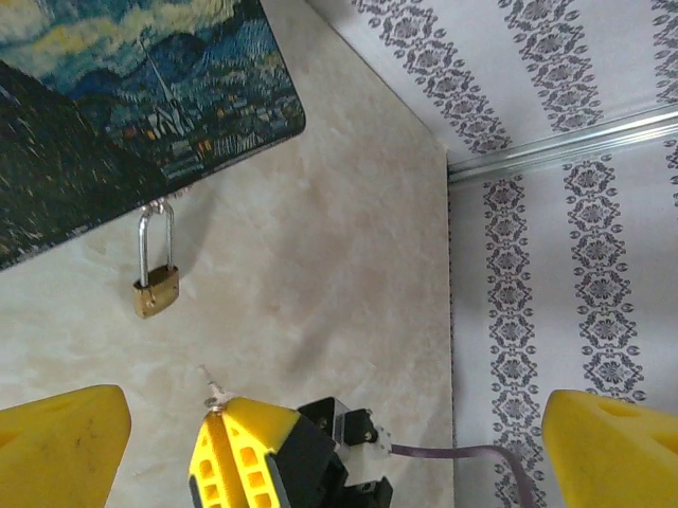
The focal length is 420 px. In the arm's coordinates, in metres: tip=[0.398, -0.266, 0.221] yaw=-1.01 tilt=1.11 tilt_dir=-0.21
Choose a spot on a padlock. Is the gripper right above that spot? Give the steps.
Padlock: pixel (156, 289)
Where the gripper would land: (6, 379)
Error right in the image ≈ 0.061 m
Error up in the image ≈ 0.052 m
Image right, in the arm's axes = (cos(yaw), sin(yaw)) = (cos(-1.01), sin(-1.01)) = (0.532, -0.847)
Image up, in the arm's axes = (-sin(yaw), cos(yaw)) = (0.847, 0.532)
Move = error right × image right + error up × image up = 0.061 × (0.532, -0.847) + 0.052 × (0.847, 0.532) = (0.076, -0.024) m
Target = tip + move = (0.398, -0.266) + (0.076, -0.024) = (0.474, -0.290) m
Distance to move = √(0.076² + (-0.024)²) = 0.080 m
Lined up (within 0.02 m)? 0.080 ≥ 0.02, so no
